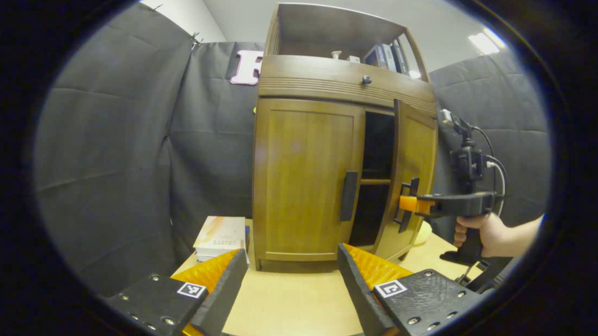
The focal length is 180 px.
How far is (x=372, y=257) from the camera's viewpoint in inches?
4.49

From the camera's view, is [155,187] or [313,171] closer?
[313,171]

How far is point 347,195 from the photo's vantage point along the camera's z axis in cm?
43.3

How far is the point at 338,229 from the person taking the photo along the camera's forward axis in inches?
18.89

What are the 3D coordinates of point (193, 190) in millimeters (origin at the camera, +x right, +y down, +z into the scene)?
(-588, 144, 847)

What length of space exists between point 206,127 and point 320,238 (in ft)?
2.795

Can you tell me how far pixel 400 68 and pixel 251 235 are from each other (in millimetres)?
1051

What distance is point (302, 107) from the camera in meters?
0.425

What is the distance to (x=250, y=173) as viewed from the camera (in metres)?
0.944

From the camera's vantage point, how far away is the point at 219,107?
881mm

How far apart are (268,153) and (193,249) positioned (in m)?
0.955

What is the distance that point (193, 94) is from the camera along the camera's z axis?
31.81 inches

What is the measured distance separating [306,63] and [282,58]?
0.231 ft

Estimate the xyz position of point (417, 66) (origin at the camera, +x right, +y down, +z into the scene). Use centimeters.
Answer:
(48.2, -45.4, 45.5)

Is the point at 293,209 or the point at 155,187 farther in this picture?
the point at 155,187

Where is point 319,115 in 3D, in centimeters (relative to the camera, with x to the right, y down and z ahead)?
(5.4, -15.5, 43.2)

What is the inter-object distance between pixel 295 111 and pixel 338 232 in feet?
1.333

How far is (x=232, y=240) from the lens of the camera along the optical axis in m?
0.525

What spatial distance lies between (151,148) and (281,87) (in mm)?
705

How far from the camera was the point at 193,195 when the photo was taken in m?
0.848

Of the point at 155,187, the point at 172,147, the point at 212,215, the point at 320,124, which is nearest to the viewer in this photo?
the point at 320,124

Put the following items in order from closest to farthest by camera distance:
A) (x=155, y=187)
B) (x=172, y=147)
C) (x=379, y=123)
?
(x=379, y=123) < (x=155, y=187) < (x=172, y=147)

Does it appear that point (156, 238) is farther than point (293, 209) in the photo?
Yes
